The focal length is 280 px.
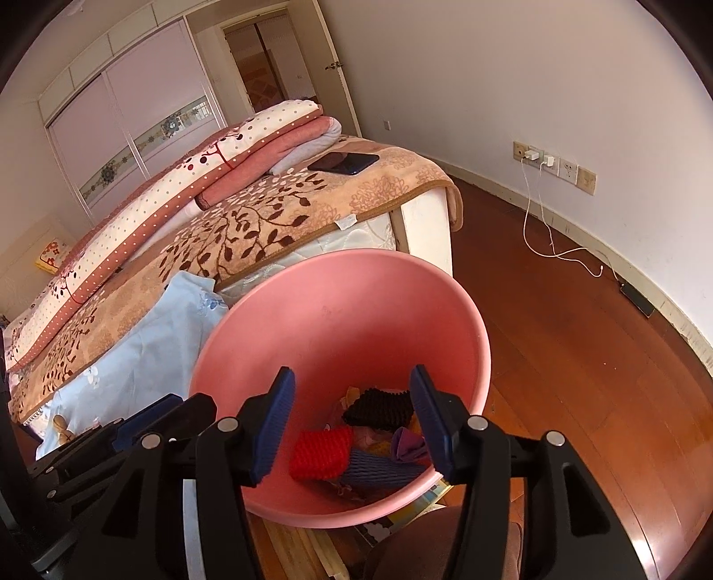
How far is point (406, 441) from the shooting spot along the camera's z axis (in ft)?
0.809

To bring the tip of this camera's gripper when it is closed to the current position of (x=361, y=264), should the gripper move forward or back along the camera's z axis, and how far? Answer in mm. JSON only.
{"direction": "forward", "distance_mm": 118}

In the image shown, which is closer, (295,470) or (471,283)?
(295,470)

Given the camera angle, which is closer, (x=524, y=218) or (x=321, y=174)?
(x=321, y=174)

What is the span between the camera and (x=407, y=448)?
0.242 meters

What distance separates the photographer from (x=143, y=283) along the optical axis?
1.389 feet

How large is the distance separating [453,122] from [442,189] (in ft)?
3.723

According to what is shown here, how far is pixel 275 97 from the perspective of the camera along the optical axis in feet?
8.350

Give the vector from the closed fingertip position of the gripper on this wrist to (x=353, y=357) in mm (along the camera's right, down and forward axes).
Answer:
(-2, 29, 200)

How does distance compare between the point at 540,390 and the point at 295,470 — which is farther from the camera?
the point at 540,390

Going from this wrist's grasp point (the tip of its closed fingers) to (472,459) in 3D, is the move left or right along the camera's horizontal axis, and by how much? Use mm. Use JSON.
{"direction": "right", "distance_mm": 33}

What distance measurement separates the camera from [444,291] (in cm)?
19.0

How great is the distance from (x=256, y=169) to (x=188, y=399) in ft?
1.892

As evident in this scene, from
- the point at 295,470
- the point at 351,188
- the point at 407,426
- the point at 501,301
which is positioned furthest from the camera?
the point at 501,301

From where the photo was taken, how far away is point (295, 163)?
0.579 meters

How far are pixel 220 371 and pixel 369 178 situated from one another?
1.186ft

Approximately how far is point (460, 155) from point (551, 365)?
1.236 m

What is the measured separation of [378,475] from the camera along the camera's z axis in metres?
0.228

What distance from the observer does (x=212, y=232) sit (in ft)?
1.457

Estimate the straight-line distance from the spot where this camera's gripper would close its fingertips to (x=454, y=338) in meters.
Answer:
0.091

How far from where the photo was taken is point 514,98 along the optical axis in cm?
73.7

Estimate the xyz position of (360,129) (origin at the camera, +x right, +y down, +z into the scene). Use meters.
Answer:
(0.063, -1.661, 2.256)

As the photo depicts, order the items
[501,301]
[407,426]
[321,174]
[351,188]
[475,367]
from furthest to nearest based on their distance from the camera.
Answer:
[501,301] > [321,174] > [351,188] > [407,426] > [475,367]

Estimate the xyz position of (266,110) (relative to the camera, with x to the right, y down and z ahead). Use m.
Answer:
(-0.200, -0.442, 0.493)

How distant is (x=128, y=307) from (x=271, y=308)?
0.380 meters

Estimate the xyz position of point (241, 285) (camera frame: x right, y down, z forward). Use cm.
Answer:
(-18.4, -2.9, 42.2)

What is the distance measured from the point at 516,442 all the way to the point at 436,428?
0.029 meters
